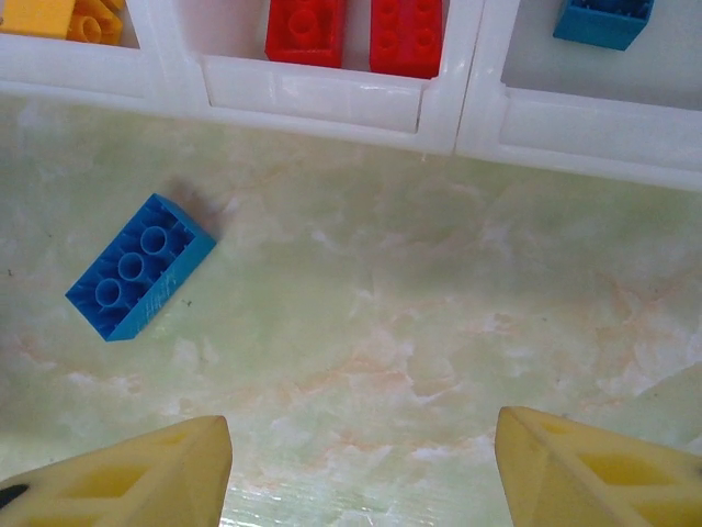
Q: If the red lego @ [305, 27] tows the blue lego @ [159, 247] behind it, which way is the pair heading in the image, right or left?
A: right
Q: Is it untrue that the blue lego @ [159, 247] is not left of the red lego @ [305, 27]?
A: yes
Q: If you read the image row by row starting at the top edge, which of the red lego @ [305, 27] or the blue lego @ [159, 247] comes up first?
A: the red lego
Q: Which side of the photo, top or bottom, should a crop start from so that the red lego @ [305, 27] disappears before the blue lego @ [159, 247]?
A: top
